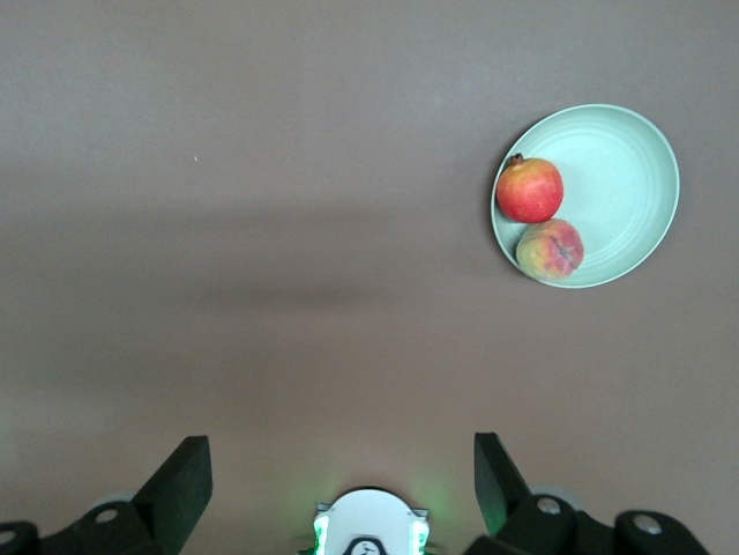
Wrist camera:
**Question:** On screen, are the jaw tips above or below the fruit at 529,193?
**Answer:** In the image, the jaw tips are below the fruit at 529,193.

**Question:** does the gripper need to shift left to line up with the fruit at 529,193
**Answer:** No

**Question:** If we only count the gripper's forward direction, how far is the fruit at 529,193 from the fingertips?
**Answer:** Close to 359 mm.

